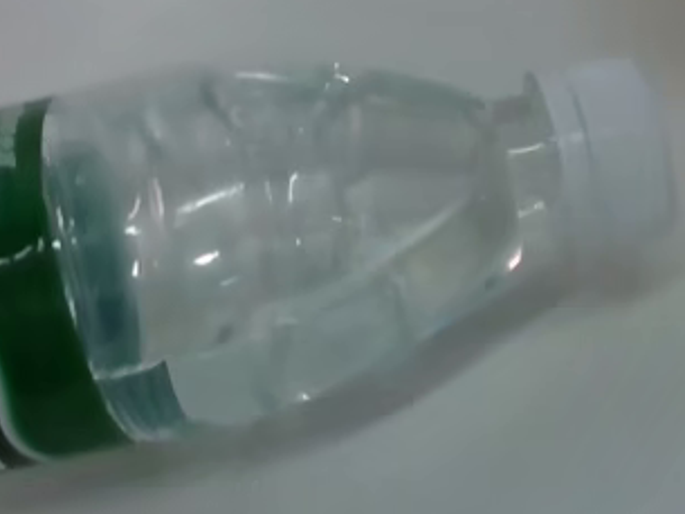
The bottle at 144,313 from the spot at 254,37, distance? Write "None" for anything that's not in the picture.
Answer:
10.4 cm
